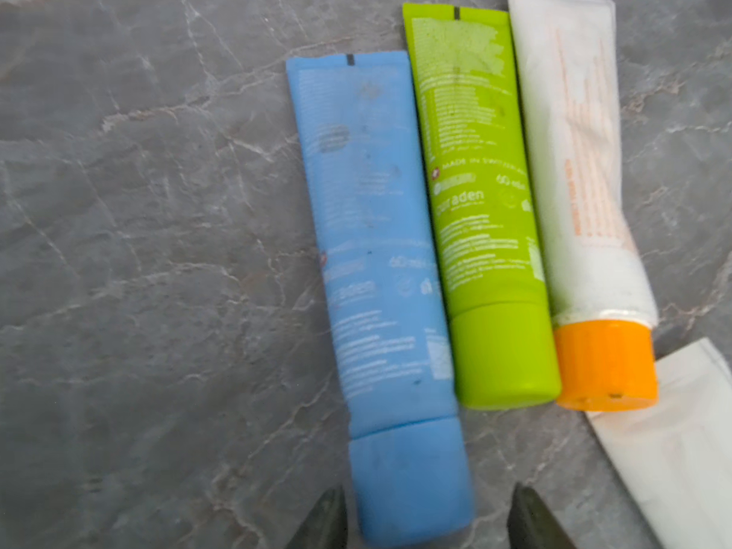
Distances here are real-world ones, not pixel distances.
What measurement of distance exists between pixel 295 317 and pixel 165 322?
0.121 feet

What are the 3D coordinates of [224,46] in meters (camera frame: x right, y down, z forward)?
(-0.052, -0.081, 0.163)

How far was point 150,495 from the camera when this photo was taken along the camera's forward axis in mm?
116

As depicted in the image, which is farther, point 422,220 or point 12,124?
point 12,124

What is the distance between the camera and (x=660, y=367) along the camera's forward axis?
0.12 m

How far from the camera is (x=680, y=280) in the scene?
0.14m

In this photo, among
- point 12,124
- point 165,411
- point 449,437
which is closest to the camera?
point 449,437

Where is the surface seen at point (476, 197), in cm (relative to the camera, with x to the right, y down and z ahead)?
(3.5, -2.2, 12.1)

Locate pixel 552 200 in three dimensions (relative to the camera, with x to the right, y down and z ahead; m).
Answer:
(0.059, -0.022, 0.121)

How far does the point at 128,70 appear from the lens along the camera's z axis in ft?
0.52

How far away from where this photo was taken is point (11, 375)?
12.5 cm

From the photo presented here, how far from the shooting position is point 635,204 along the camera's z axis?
0.15 meters

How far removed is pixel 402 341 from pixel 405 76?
92mm

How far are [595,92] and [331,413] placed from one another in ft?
0.47

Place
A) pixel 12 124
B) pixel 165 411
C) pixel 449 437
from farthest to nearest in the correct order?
pixel 12 124, pixel 165 411, pixel 449 437

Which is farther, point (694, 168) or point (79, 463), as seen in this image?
point (694, 168)

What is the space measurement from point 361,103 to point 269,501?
11.8 centimetres

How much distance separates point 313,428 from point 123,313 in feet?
0.21

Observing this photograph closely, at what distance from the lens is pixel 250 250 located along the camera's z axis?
0.451 feet

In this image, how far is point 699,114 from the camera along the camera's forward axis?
0.16 m

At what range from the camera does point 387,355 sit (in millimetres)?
107

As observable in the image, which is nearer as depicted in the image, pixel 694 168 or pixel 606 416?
pixel 606 416

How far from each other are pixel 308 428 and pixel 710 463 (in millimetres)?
117
